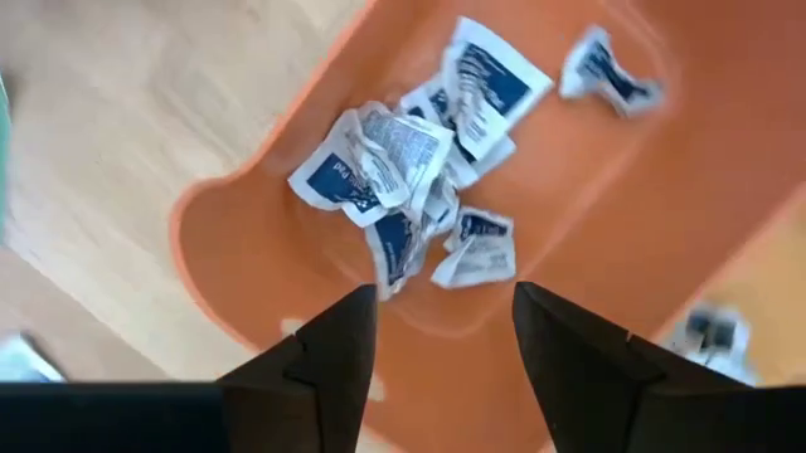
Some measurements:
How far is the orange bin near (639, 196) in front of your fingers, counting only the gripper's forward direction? about 7.3 centimetres
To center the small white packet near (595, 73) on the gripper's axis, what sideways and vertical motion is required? right by 7.3 centimetres / up by 5.7 centimetres
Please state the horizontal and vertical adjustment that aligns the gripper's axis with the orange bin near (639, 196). right by 9.0 centimetres / up by 0.7 centimetres
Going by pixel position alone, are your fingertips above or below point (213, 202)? below
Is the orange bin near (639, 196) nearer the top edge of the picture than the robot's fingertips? yes
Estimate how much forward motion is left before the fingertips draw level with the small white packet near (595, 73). about 9.6 centimetres
